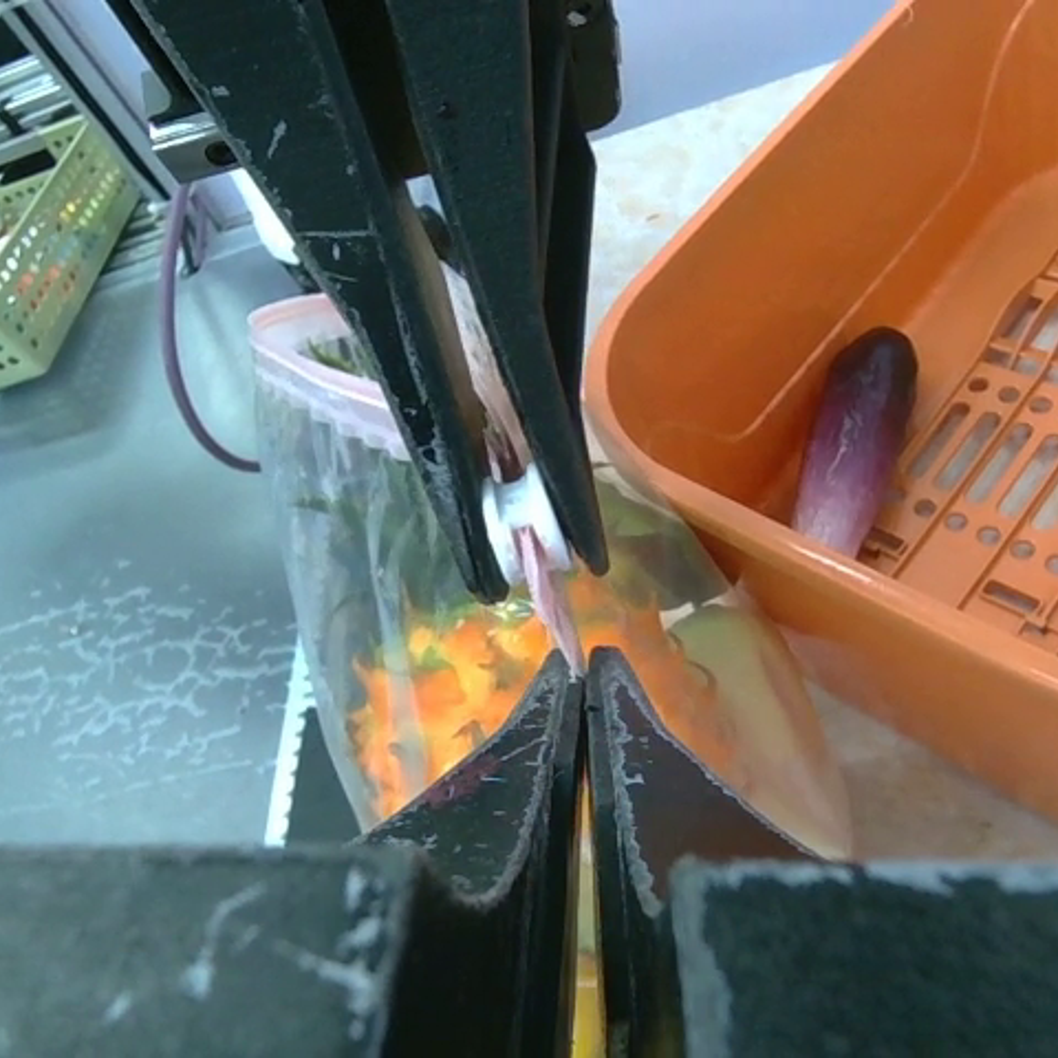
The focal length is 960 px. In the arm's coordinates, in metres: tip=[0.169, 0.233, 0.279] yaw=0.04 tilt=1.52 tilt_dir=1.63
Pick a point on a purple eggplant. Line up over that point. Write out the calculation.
Purple eggplant: at (869, 397)
Spot straight below the gripper: (803, 1007)
Gap right in the image ≈ 0.066 m
Gap up in the image ≈ 0.239 m
Image right, in the arm's axes = (cos(yaw), sin(yaw)) = (cos(0.04), sin(0.04)) = (0.999, 0.040)
Image up, in the arm's axes = (-sin(yaw), cos(yaw)) = (-0.040, 0.999)
Move = gap right × image right + gap up × image up = 0.066 × (0.999, 0.040) + 0.239 × (-0.040, 0.999) = (0.056, 0.241) m
Goal = tip + move = (0.169, 0.233) + (0.056, 0.241) = (0.225, 0.474) m
Length of the move = √(0.056² + 0.241²) = 0.247 m
Already lined up (within 0.02 m)? 0.247 ≥ 0.02, so no
